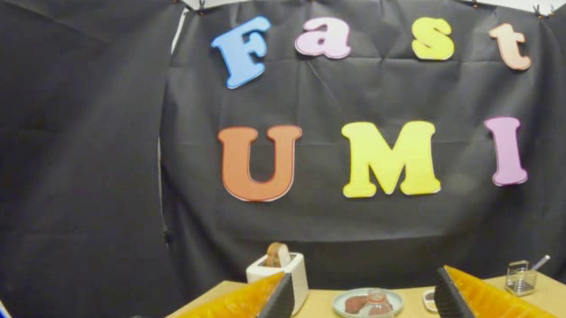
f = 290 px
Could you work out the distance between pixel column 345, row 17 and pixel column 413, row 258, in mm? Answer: 1205
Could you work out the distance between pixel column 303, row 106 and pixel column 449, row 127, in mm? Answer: 572
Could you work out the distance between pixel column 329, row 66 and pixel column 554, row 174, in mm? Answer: 1096
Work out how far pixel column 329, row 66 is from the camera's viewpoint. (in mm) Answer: 1115
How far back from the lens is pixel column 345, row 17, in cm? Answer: 116.6
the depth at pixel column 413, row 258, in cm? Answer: 85.6
